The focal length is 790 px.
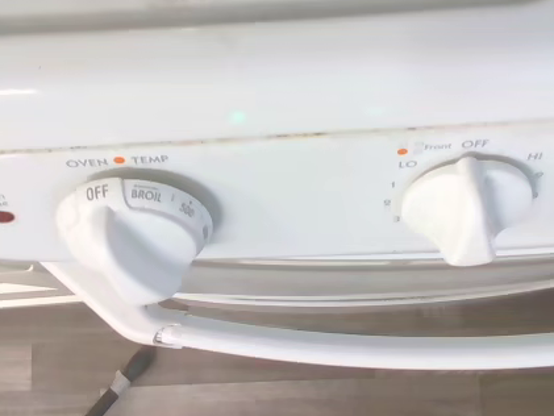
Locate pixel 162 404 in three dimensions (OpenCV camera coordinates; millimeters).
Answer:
(-167, 286, 1164)

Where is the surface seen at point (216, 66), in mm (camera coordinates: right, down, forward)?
(-20, -48, 264)

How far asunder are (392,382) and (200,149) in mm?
935

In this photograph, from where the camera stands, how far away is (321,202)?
321 mm

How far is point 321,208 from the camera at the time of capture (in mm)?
325

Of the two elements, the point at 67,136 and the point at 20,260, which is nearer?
the point at 67,136

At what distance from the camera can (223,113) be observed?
27.4 cm

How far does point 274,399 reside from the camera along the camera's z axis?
1162mm

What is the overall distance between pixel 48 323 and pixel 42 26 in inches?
38.55

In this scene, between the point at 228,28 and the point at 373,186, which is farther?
the point at 373,186

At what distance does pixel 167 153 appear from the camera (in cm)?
29.0

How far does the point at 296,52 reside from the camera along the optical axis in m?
0.26

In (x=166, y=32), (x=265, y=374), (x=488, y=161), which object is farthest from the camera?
(x=265, y=374)

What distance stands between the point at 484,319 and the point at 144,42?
3.290 feet

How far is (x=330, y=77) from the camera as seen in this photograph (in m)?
0.27

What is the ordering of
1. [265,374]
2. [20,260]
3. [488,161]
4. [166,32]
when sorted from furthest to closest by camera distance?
[265,374], [20,260], [488,161], [166,32]

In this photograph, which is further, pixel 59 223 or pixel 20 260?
pixel 20 260

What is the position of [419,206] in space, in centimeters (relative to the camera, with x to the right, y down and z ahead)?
(5.6, -0.1, 31.1)

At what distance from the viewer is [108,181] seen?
292mm

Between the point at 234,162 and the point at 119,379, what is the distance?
92.2 cm

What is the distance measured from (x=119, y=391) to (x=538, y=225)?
3.003 ft

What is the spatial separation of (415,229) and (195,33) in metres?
0.13

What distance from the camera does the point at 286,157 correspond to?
0.29 m
